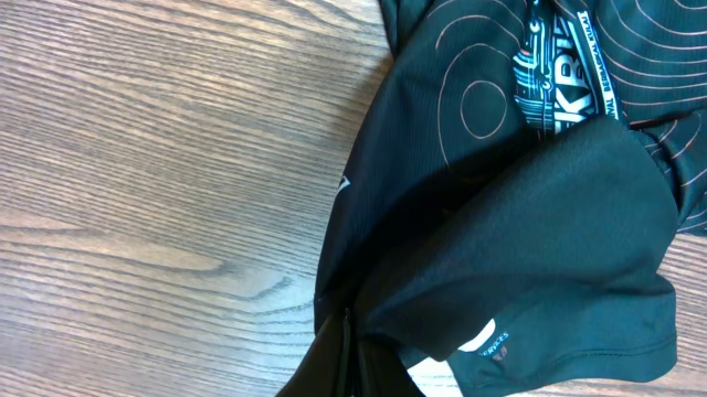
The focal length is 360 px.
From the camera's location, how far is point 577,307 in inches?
7.74

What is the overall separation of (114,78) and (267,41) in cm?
8.9

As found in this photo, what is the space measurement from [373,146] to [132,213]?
153 millimetres

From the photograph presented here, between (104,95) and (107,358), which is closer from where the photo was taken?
(104,95)

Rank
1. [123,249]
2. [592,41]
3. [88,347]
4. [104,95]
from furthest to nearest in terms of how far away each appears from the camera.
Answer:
[88,347], [123,249], [104,95], [592,41]

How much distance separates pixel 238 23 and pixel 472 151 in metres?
0.137

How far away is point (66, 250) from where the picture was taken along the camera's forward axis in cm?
22.4

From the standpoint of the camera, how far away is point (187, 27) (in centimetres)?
18.6

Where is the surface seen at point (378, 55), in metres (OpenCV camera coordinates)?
(0.012, -0.074, 0.183)

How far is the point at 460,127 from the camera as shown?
7.03 inches

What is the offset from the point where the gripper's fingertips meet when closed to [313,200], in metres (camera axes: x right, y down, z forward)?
(-0.023, -0.033, 0.110)

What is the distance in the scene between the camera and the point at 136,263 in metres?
0.223

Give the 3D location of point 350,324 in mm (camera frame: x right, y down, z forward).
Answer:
(-1, 29, 84)

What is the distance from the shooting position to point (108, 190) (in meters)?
0.212

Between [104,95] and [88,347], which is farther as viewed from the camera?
[88,347]

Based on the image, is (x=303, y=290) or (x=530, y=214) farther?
(x=303, y=290)

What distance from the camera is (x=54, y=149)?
20.7 cm

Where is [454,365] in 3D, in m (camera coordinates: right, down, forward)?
(0.061, 0.101, 0.218)

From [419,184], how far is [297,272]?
9.1 cm

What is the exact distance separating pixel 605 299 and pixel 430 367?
0.354 ft

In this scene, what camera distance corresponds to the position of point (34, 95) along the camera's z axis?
20.0 centimetres

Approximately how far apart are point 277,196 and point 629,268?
0.192m

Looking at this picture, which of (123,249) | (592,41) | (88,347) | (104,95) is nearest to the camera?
(592,41)

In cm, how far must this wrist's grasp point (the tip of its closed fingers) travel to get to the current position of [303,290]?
13.0

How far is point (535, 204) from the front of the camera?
0.166 meters

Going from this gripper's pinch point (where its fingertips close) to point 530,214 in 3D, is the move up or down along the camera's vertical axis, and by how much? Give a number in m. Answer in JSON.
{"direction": "up", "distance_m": 0.027}

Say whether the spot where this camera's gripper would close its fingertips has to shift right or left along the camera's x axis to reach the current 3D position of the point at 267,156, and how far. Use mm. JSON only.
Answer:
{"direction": "left", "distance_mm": 48}
